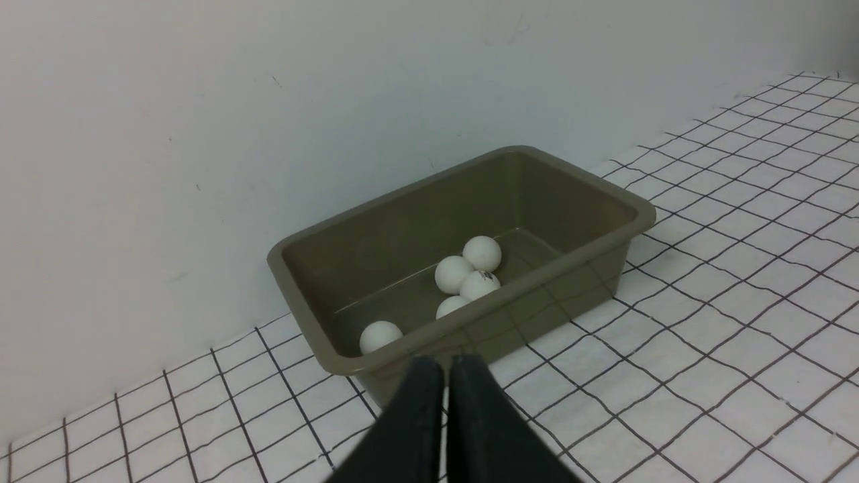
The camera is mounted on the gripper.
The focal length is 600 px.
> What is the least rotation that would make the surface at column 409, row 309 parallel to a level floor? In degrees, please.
1
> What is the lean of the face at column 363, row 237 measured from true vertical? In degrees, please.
9
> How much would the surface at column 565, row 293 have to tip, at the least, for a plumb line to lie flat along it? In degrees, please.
14
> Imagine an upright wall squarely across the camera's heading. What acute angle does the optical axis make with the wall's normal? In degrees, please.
32
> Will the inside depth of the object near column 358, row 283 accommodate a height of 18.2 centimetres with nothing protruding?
nope
